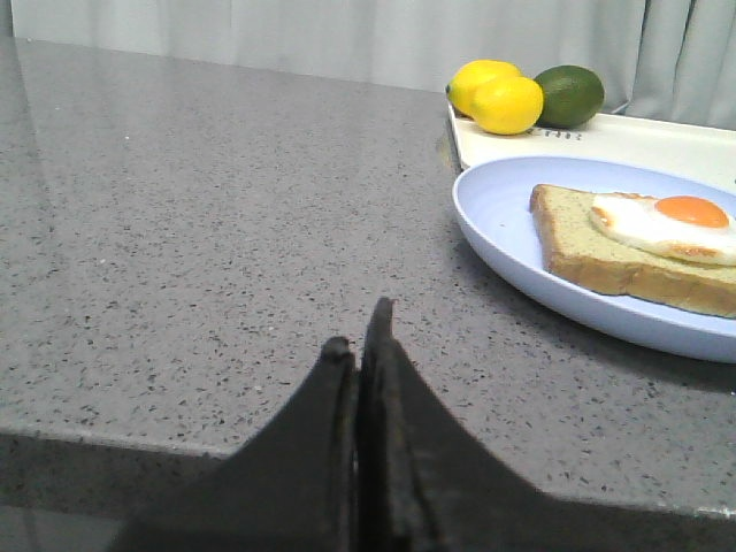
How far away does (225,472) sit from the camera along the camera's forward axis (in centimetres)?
6.9

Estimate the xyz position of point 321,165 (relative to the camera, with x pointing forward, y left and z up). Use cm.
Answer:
(44.6, 3.8, 6.8)

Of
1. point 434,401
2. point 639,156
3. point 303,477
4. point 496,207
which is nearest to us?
point 303,477

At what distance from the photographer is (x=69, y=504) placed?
0.193 meters

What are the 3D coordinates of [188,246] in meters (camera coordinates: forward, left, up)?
(0.305, 0.098, 0.002)

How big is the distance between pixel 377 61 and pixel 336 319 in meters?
0.562

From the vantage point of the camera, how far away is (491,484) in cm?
6.9

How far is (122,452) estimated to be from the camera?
18.6 centimetres

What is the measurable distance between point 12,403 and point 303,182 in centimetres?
24.9

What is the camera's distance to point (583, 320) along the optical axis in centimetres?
25.7

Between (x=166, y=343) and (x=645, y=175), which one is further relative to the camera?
(x=645, y=175)

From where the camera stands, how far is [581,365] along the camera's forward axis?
0.816 ft

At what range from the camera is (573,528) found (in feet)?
0.203

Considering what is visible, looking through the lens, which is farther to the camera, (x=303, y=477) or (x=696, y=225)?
(x=696, y=225)

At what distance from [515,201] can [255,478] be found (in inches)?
13.91

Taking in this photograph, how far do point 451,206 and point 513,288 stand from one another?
109 mm

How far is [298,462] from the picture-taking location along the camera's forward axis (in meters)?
0.070

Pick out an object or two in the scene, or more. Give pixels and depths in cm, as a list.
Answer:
- grey stone counter (207, 231): 32.3 cm
